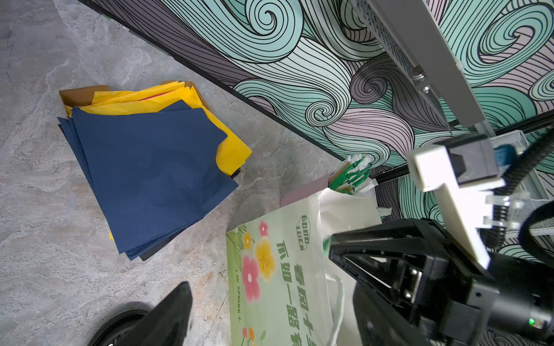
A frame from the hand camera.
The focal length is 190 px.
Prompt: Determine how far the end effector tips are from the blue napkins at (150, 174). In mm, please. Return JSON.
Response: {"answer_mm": 273}

